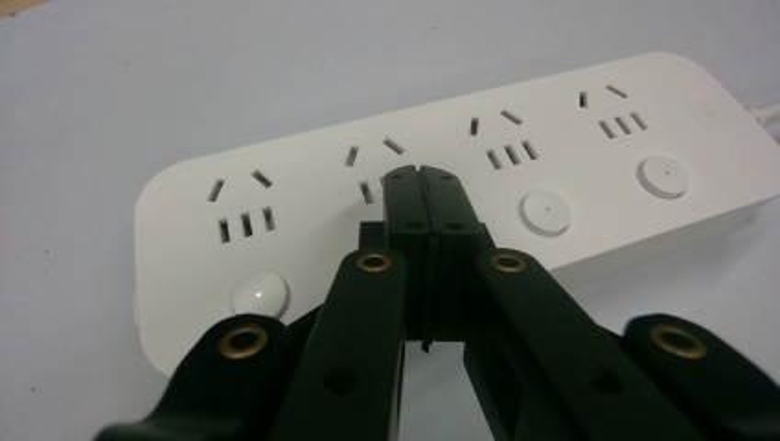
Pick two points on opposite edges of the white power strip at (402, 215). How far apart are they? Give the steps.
Actual size ≈ 20.1 cm
Edge pixels: (136, 276), (766, 134)
Size in pixels = sqrt((766 - 136)^2 + (276 - 134)^2) = 646 px
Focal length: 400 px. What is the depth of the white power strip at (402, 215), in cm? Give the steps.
Distance = focal length * actual size / size in pixels = 400 * 20.1 / 646 = 12.4 cm
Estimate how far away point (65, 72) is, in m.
0.186
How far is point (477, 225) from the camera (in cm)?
8.2
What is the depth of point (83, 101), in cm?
17.7
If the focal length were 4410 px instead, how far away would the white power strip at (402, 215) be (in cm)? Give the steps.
Distance = focal length * actual size / size in pixels = 4410 * 20.1 / 646 = 137.2 cm
